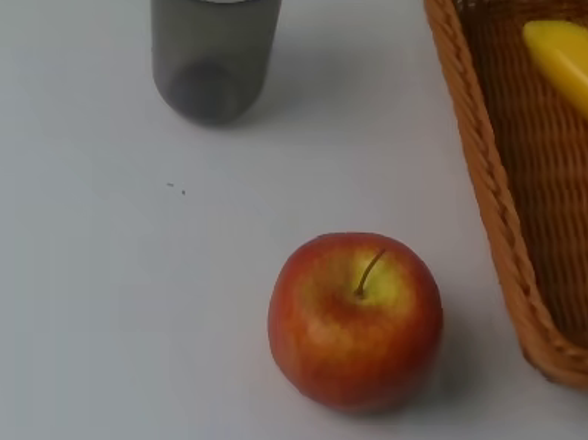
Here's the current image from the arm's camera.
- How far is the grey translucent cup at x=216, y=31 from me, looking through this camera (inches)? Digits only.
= 17.1
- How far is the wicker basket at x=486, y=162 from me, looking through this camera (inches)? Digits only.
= 17.0
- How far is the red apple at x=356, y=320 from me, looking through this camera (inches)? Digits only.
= 15.0
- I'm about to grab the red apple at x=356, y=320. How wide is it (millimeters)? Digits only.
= 76
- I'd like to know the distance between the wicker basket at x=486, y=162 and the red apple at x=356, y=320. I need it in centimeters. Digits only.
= 11.3
